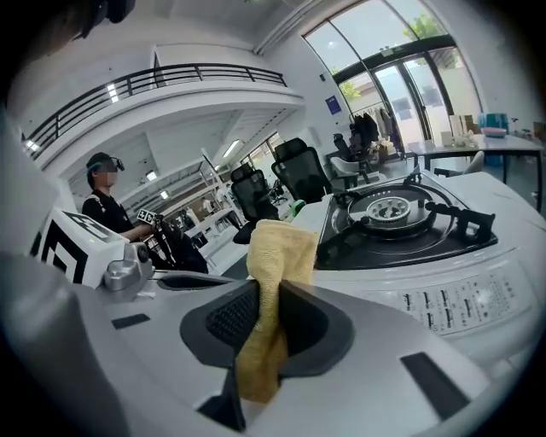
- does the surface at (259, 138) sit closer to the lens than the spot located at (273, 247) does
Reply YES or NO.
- NO
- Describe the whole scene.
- A wide-angle view shows a gripper holding a yellow cloth beside a black-topped gas stove on a white surface. Behind it are black office chairs, a table with items on it and tall glass doors, with a railed upper level overhead. On the left, a person wearing a cap and dark clothing stands near a white box with a black marker pattern.
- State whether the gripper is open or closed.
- The gripper is closed on a yellow cloth.
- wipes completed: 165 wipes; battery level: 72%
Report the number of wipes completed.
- 165 wipes
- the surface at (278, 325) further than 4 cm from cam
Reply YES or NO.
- YES
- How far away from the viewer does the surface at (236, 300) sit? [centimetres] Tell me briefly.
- Roughly 7.0 cm from the viewpoint.
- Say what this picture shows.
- A gripper holds a yellow cloth next to a gas stove in a bright, white, two-level room, with a person standing in the background.
